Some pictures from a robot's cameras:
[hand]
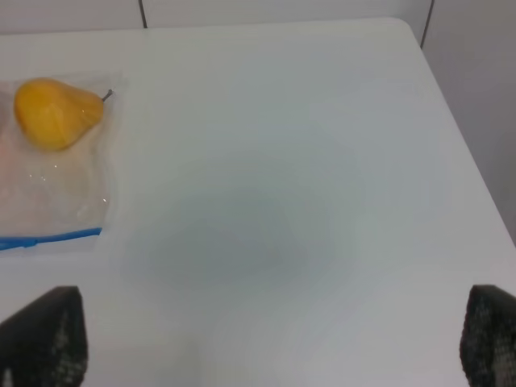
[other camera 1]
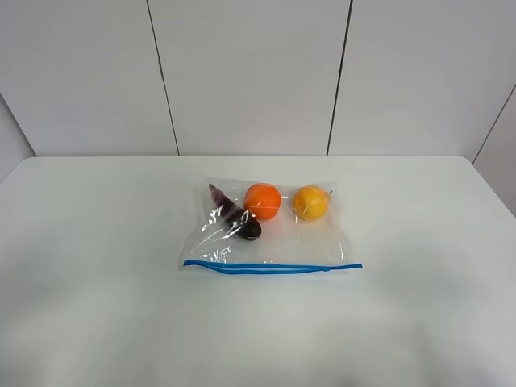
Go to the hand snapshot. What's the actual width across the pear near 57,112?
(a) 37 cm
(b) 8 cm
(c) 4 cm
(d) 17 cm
(b) 8 cm
